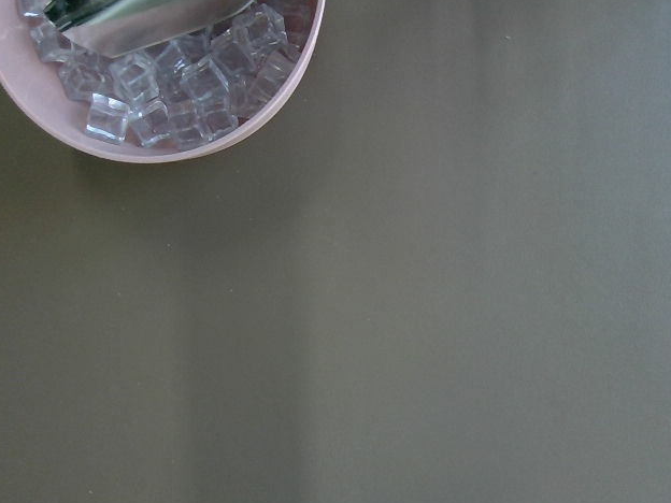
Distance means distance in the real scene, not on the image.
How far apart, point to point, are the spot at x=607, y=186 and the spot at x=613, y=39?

I'd say 0.10 m.

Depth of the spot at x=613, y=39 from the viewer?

It's roughly 0.35 m from the lens.

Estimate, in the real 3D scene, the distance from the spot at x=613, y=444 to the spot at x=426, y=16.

0.34 m or so.

